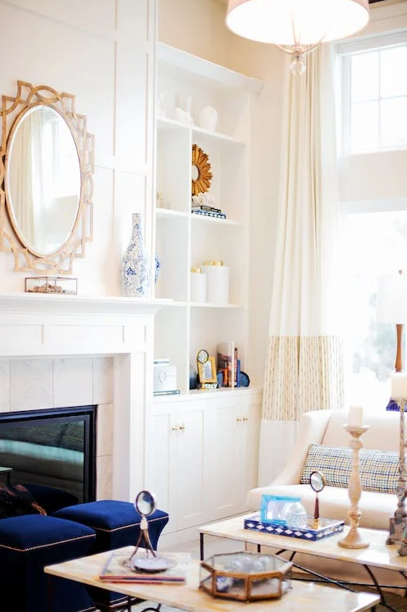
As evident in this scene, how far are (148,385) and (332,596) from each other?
2.12 meters

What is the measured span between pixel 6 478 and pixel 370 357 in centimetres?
257

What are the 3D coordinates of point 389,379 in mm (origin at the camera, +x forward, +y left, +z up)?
(5457, -1186, -469)

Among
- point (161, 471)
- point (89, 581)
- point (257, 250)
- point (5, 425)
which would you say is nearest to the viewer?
point (89, 581)

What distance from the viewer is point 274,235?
582cm

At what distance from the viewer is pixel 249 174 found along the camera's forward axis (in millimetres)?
5863

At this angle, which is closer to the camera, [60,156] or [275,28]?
[275,28]

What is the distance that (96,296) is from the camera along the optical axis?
421 cm

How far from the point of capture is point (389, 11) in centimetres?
541

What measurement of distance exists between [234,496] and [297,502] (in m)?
1.91

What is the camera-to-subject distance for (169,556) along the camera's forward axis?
10.1 ft

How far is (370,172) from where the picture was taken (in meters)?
5.46

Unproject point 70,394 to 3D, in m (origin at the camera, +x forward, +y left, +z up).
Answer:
(4.32, 0.67, -0.45)

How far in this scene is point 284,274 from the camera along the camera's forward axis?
5559 mm

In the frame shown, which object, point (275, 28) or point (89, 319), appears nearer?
point (275, 28)

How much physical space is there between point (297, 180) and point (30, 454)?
2.55 metres

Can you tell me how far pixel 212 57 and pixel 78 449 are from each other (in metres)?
2.97

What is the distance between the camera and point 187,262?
5348 millimetres

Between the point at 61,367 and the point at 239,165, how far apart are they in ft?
7.51

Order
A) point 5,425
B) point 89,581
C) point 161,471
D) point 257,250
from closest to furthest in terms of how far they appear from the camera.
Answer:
point 89,581 < point 5,425 < point 161,471 < point 257,250

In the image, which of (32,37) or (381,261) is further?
(381,261)

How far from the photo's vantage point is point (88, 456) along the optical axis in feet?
14.7

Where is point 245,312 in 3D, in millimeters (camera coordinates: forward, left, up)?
(5801, -287, -47)
